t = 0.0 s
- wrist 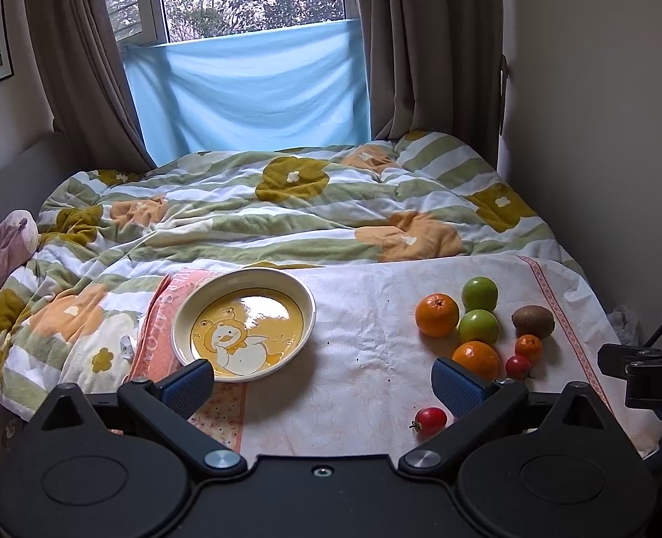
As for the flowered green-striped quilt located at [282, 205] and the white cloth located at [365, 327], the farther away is the flowered green-striped quilt.
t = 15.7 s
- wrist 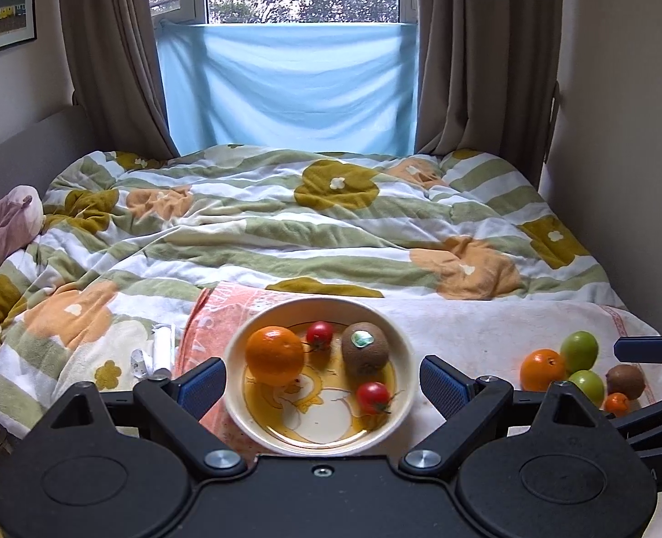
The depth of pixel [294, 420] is 12.2 inches.
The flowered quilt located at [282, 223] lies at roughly 35.2 inches from the camera.
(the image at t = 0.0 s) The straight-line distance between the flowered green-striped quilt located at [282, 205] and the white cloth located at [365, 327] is 27.4 inches.
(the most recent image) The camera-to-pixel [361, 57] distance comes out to 50.5 inches.
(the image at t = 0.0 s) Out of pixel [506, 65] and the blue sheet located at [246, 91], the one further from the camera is the blue sheet located at [246, 91].
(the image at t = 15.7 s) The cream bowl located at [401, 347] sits 14.0 inches from the camera.
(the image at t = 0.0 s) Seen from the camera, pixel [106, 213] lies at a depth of 40.6 inches.
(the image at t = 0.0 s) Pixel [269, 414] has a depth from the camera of 14.3 inches.
